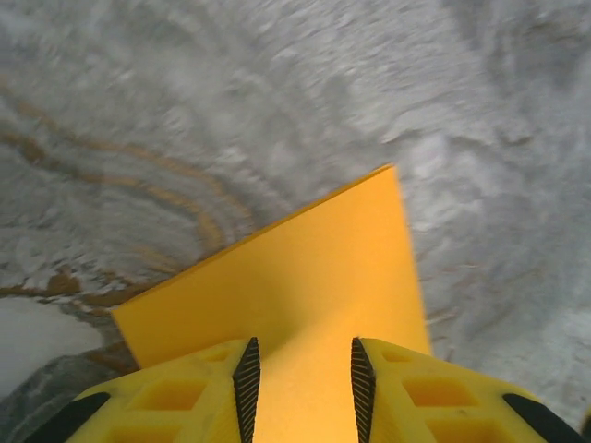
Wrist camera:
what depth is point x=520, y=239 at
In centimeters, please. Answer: 19.4
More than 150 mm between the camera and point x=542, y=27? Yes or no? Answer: Yes
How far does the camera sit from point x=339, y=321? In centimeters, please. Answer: 11.6
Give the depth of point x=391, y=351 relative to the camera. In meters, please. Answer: 0.080
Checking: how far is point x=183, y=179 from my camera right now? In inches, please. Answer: 3.3
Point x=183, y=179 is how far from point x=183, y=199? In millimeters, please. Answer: 5
